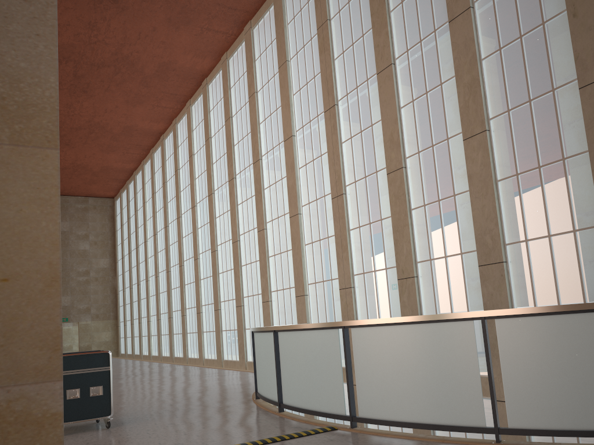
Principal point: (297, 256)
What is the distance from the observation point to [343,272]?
19116 millimetres

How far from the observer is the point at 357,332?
840 centimetres

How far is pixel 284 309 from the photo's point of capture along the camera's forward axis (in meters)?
23.3

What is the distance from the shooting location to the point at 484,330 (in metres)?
6.98

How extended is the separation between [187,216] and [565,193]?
27441 millimetres

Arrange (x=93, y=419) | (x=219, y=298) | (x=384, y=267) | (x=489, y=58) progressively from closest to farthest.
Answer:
(x=93, y=419) → (x=489, y=58) → (x=384, y=267) → (x=219, y=298)

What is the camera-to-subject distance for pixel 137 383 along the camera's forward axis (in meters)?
19.6

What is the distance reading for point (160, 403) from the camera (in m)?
13.3

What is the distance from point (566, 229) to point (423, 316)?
6221mm

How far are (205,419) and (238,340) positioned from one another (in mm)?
17146

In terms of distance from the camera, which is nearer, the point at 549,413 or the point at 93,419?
the point at 549,413

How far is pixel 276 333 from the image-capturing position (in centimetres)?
1066

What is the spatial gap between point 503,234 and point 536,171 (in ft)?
5.74

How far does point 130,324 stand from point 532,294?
44.9 m

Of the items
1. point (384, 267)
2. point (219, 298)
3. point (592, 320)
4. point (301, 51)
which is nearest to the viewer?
point (592, 320)

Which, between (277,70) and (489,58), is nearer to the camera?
(489,58)

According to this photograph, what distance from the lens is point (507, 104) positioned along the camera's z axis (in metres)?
13.1

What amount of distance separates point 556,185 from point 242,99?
19.2 meters

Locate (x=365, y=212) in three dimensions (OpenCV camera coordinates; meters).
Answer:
(2.42, -1.55, 18.21)

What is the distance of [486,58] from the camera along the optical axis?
13646mm

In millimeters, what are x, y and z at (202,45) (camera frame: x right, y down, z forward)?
(-5189, -11607, 28255)

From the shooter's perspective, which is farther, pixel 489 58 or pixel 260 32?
pixel 260 32

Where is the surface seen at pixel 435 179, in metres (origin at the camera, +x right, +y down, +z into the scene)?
(4.11, -2.28, 15.20)
